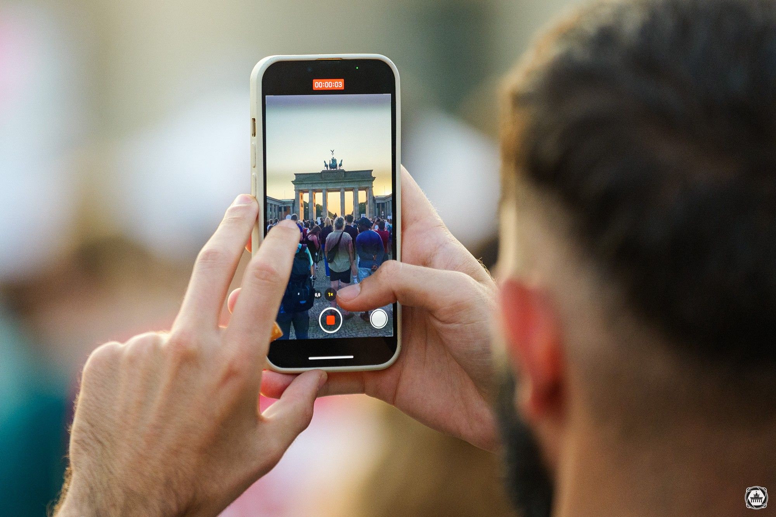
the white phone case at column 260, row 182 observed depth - 42 centimeters
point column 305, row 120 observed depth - 43 centimeters
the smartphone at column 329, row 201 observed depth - 42 centimeters
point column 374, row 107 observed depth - 43 centimeters
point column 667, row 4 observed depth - 25 centimeters
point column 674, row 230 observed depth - 25 centimeters
